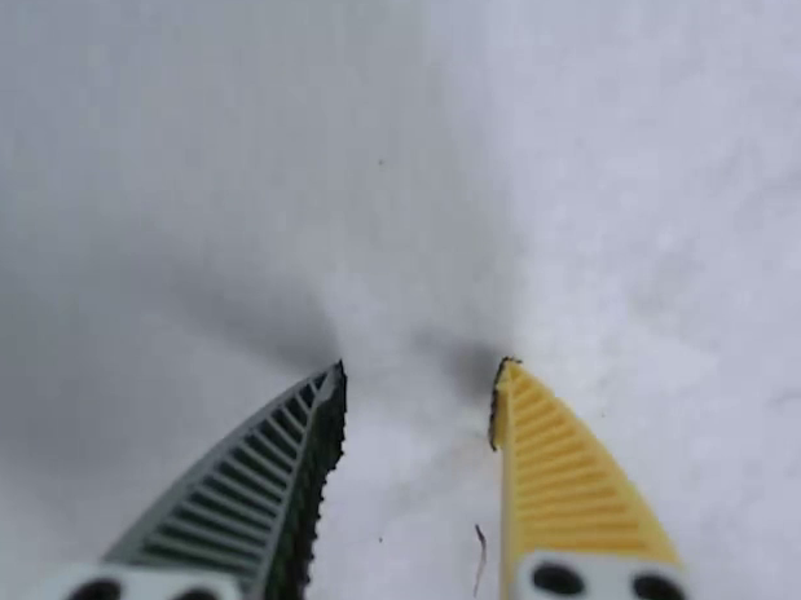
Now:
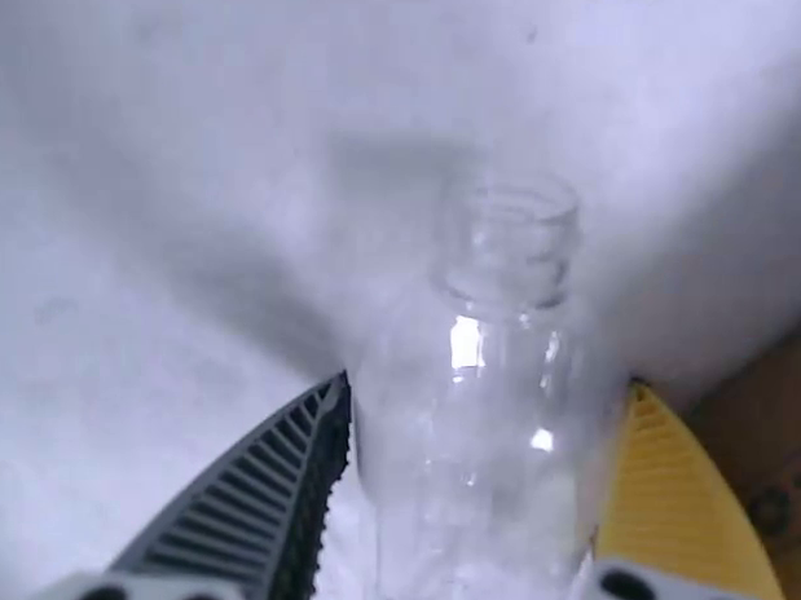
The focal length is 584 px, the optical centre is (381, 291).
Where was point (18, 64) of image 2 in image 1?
out of view
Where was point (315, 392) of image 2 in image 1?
on the gripper
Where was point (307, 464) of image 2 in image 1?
on the gripper
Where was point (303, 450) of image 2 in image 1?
on the gripper
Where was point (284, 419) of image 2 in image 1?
on the gripper
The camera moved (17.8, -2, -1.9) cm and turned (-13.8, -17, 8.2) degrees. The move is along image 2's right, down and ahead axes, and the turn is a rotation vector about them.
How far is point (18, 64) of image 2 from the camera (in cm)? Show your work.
In image 1: out of view, so can't triangulate
Depth by eye ≈ 8.4 cm
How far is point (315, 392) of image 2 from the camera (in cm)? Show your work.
In image 1: it moves with the camera, so can't triangulate
Depth by eye ≈ 11.5 cm
